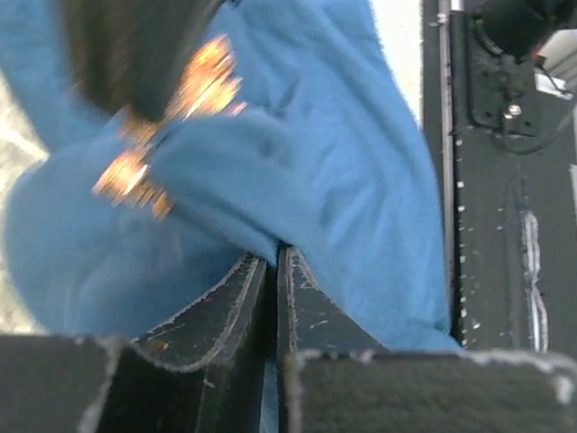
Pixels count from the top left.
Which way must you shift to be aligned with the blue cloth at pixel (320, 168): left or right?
right
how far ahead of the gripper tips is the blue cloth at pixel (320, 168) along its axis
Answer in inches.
6.6
